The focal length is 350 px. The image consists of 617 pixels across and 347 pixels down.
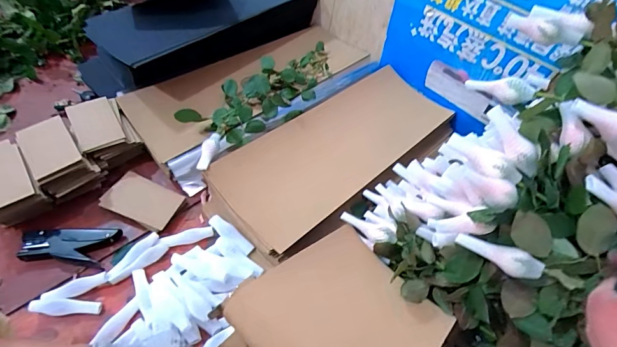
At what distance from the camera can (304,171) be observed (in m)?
0.796

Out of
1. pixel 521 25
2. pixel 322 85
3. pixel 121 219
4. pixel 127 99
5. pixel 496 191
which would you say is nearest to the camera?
pixel 496 191

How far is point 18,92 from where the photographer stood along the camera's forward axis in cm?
90.8

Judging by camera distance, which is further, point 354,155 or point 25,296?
point 354,155

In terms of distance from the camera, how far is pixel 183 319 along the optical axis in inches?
20.09

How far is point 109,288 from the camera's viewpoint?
0.600 meters

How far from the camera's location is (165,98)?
0.809 m

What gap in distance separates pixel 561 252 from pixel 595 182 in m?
0.092

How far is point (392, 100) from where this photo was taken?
861mm

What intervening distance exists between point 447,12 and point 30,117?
993mm

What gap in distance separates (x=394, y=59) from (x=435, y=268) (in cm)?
58.8

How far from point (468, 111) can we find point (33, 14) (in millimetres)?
1230

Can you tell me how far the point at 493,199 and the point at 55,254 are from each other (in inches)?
27.21

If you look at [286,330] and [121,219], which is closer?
[286,330]

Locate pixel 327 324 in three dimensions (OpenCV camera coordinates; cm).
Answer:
(2.2, 18.0, 42.1)

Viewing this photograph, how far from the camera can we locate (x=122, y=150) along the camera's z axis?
2.370 feet

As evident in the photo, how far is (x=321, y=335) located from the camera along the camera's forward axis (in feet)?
1.351

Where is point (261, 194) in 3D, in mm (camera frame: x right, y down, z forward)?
(-103, 45, 771)

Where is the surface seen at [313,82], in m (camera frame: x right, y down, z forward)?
(0.013, -0.224, 0.873)

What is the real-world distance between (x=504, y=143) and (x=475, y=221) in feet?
0.345

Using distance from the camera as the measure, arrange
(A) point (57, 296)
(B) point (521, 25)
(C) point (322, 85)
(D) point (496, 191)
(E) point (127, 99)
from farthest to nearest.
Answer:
(C) point (322, 85)
(E) point (127, 99)
(A) point (57, 296)
(B) point (521, 25)
(D) point (496, 191)

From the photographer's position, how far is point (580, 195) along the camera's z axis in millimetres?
384

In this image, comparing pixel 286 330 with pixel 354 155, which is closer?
pixel 286 330
